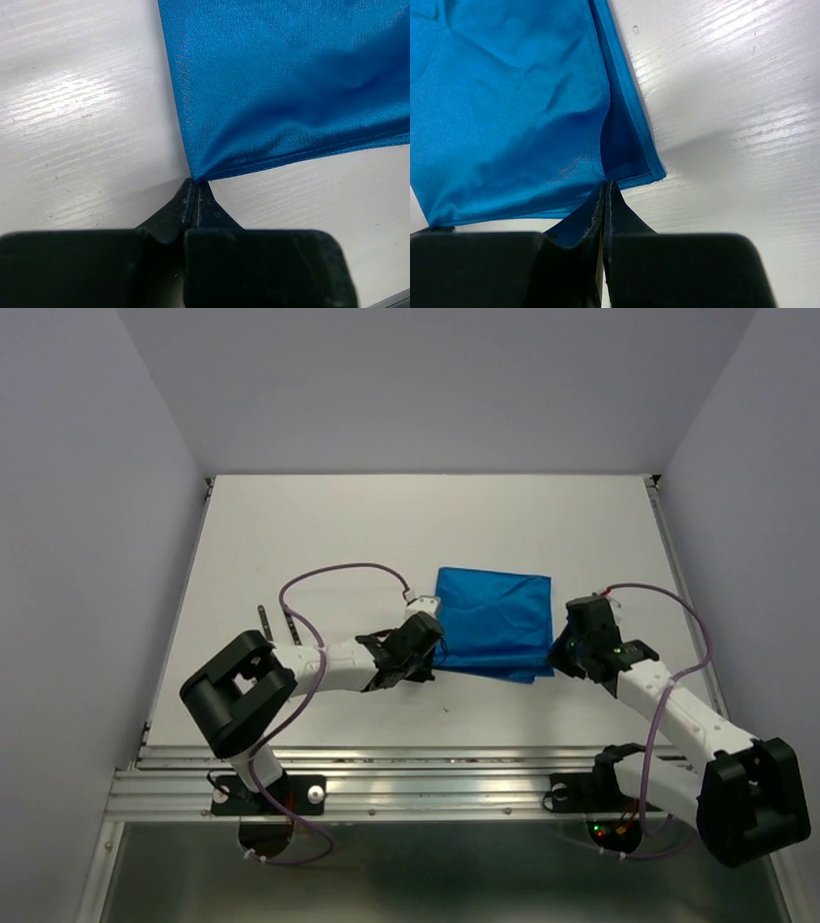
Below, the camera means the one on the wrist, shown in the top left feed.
(1) How far back from the lens is the napkin near 288,77? Round it.
Solution: 14 cm
(2) How big is the depth gap between the spot at pixel 195,115 and the spot at pixel 182,225? Round it.
Solution: 6 cm
(3) How far is the spot at pixel 282,88 from where the picture was taken? Round it.
Solution: 14 cm
(4) Does the spot at pixel 229,75 fall at a range of less than 7.5 cm from the camera? Answer yes or no.
Solution: No
